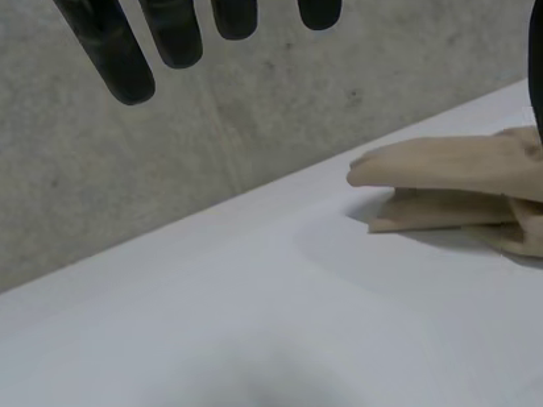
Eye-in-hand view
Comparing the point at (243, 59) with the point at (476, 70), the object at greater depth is the point at (476, 70).
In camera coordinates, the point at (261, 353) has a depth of 40.4 centimeters.
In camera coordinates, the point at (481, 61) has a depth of 84.2 centimeters.
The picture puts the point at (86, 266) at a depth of 64.8 centimeters.
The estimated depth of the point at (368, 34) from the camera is 76.3 centimeters.
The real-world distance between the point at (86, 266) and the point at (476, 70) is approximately 66.9 centimeters.
